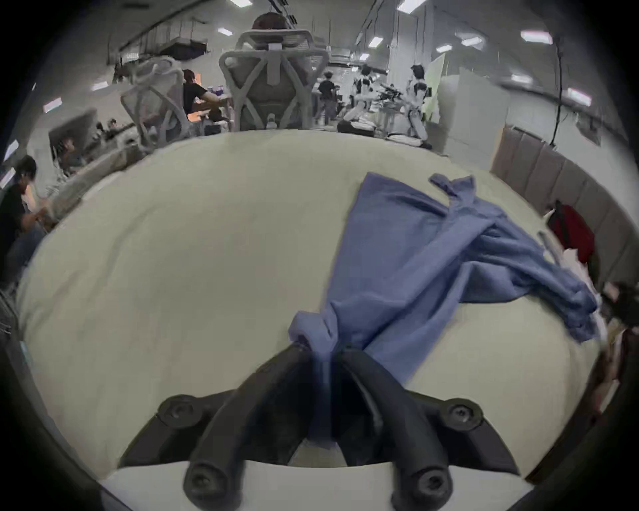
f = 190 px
Which is the more distant of point (x=379, y=99) and point (x=391, y=291)? -> Point (x=379, y=99).
Give me the direct distance from point (x=428, y=286) to point (x=417, y=194). -> 194 mm.
Find how much deeper point (x=417, y=194) is than point (x=428, y=286) in this image. -> 133 mm.
nearer the camera? point (x=192, y=278) or point (x=353, y=102) -> Point (x=192, y=278).
Distance of point (x=485, y=283) from the lens? -> 137 mm.
